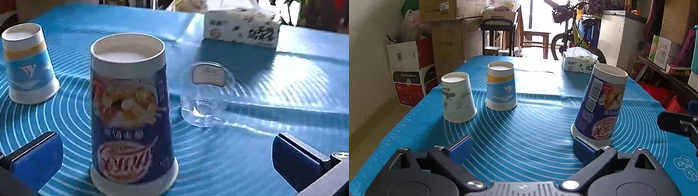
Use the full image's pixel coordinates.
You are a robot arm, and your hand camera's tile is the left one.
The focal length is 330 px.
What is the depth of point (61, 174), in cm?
27.1
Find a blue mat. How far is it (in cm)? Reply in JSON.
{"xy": [283, 102], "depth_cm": 38.3}
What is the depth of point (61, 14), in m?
0.669
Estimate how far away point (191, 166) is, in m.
0.290
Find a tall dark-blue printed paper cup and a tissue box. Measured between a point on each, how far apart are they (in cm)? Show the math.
Tall dark-blue printed paper cup: at (131, 116), depth ≈ 22.4 cm
Tissue box: at (240, 28), depth ≈ 53.1 cm
Difference in the image plane ≈ 16.6 cm
Depth difference = 53.1 - 22.4 = 30.7 cm
Distance = √(difference in the image plane² + depth difference²) = √(16.6² + 30.7²) = 34.9 cm
